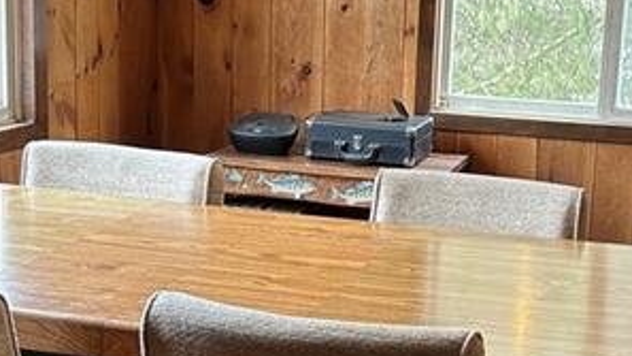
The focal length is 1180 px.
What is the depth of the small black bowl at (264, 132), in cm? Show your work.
Edges: (227, 133), (300, 133)
Real size ≈ 22.6 cm
Apparent size = 300 - 227 = 73 px
Distance = focal length · real size / apparent size = 1180 · 22.6 / 73 = 365.3 cm
